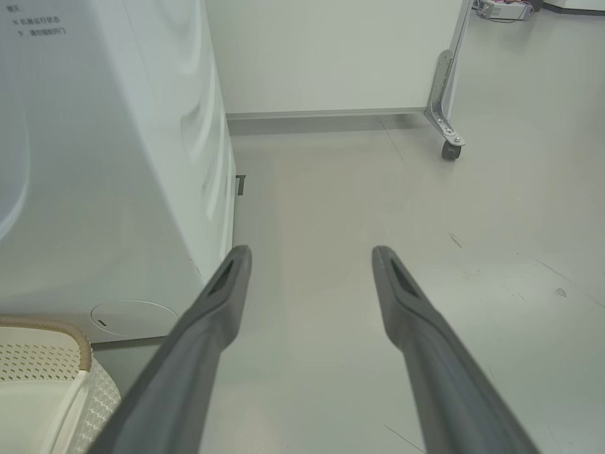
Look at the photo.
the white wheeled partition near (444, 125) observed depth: 0.911 meters
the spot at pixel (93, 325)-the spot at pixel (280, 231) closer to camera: the spot at pixel (93, 325)
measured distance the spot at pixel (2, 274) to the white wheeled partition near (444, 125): 1.007 meters
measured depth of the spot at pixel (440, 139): 0.984 meters
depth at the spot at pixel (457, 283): 0.570 meters
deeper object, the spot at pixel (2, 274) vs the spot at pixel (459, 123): the spot at pixel (459, 123)
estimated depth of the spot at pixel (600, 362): 0.445 meters
